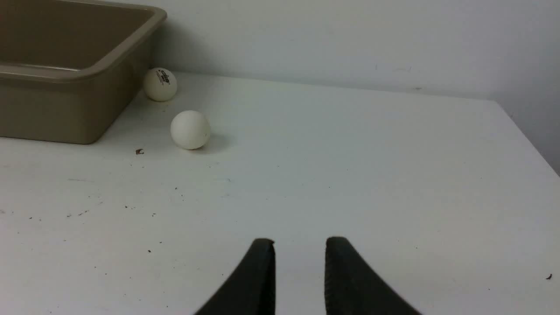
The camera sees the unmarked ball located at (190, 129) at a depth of 16.0 inches.
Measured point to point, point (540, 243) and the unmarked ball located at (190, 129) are 13.5 inches apart.
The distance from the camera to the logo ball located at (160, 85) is 19.2 inches.
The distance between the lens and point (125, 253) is 12.2 inches.
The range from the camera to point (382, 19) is 21.2 inches.
